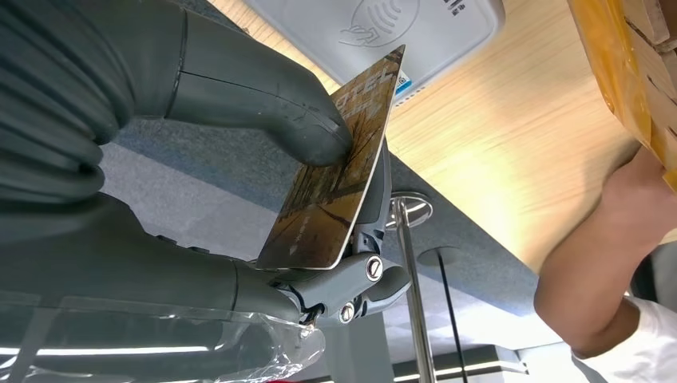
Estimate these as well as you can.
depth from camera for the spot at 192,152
4.5 feet

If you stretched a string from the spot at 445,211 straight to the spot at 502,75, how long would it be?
5.5 feet

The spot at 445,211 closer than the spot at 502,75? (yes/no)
no

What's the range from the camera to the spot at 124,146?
4.4 feet

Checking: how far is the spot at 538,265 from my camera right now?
1.6 feet

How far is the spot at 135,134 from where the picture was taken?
4.2 feet

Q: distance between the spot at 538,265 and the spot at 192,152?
4.2 feet

